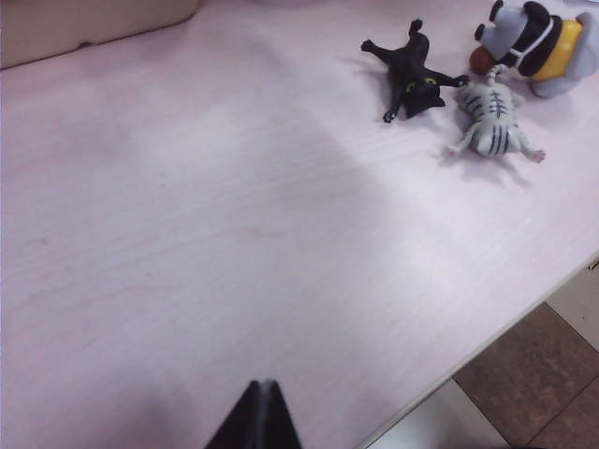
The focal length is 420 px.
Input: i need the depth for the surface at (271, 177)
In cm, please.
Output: ~19.8 cm
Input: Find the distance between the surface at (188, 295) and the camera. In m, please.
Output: ~0.163 m
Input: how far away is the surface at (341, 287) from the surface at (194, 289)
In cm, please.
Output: ~5.7 cm
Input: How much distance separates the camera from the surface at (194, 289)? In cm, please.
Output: ~16.5 cm
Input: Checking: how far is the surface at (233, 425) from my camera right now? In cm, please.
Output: ~8.1 cm
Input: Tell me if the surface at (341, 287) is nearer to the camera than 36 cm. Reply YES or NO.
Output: YES
